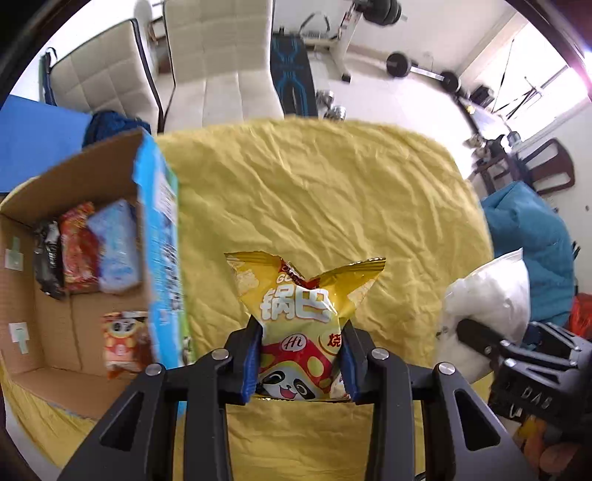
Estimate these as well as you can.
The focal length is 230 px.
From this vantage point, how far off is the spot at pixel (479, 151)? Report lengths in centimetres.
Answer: ~136.0 cm
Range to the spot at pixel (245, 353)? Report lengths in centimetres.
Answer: ~7.8 cm
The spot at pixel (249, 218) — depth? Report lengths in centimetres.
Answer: ~25.5 cm
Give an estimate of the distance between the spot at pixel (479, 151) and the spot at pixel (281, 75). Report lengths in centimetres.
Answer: ~173.0 cm
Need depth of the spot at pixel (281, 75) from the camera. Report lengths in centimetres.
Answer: ~103.4 cm
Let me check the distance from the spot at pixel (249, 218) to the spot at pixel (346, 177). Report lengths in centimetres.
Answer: ~13.8 cm
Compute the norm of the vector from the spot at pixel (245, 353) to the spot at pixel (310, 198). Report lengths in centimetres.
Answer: ~22.2 cm
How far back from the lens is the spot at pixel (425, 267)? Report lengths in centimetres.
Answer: ~27.9 cm
